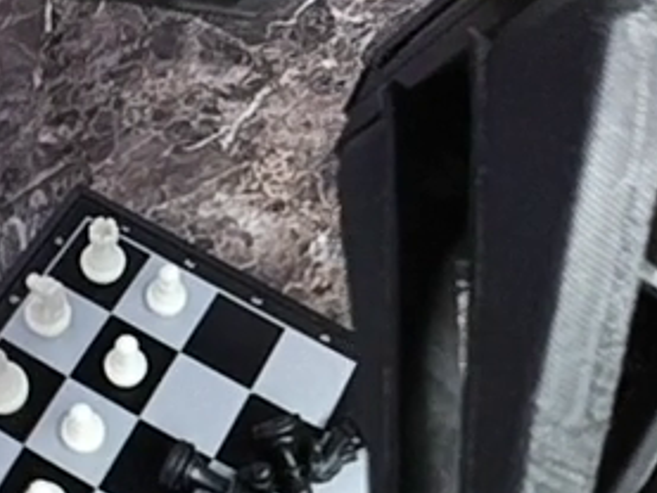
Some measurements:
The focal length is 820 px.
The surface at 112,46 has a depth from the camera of 0.406 m.
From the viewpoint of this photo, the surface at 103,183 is 0.362 m away.
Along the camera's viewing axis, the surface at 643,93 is 0.072 m out.
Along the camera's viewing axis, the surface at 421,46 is 0.116 m out.
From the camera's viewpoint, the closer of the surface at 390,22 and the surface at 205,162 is the surface at 205,162.
